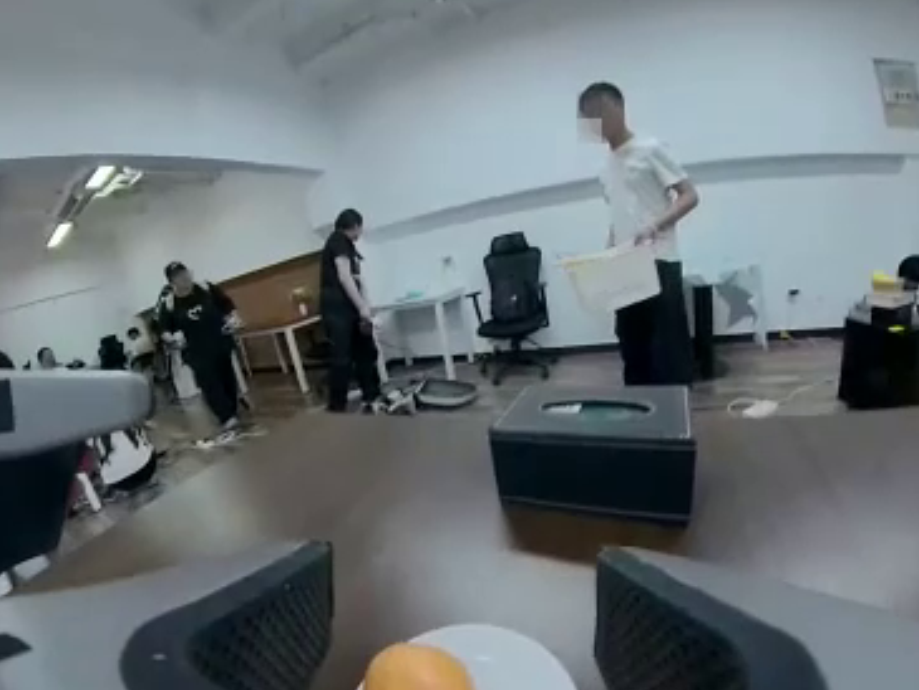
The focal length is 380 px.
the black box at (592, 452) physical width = 0.138 m
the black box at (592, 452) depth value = 0.363 m
